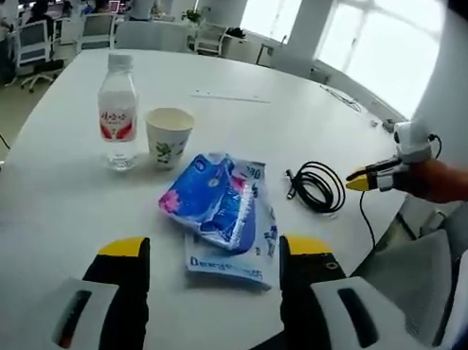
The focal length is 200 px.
Physically, the paper cup seen at x=172, y=119 is about 96 millimetres in length.
The distance from the bottle seen at x=117, y=98 to the paper cup seen at x=172, y=119 is 102 millimetres.
Width-wise, the paper cup seen at x=172, y=119 comes in at 58 millimetres.
Of the paper cup seen at x=172, y=119 and the white cap seen at x=117, y=61, the one sitting further away is the paper cup.
